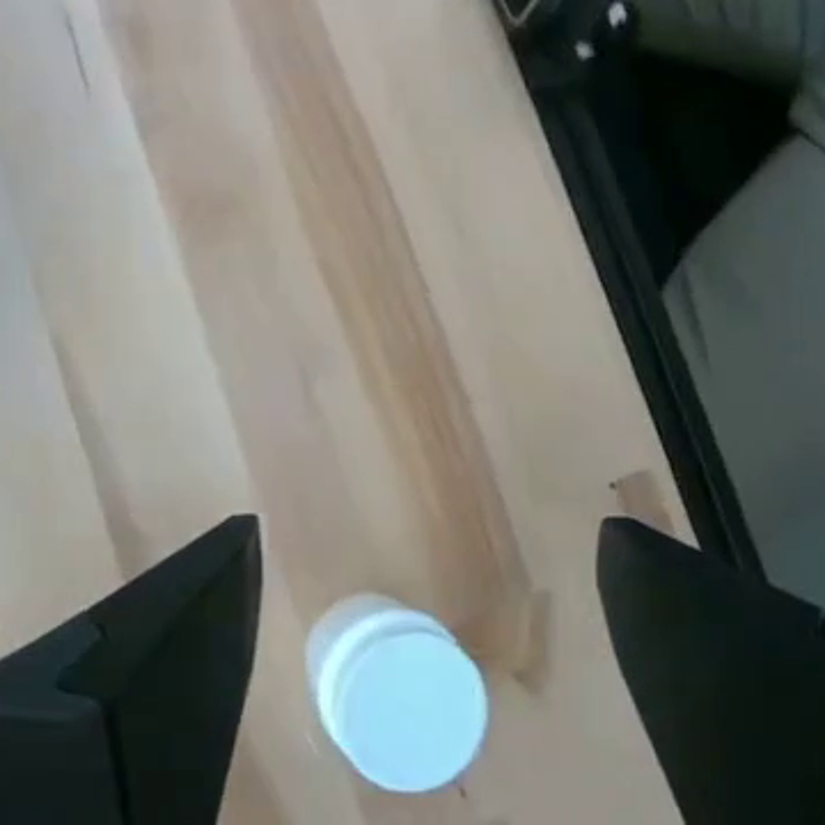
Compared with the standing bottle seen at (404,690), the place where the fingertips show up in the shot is higher.
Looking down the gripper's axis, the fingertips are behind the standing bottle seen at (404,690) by 5cm.
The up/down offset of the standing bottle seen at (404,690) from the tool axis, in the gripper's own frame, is 7cm down.
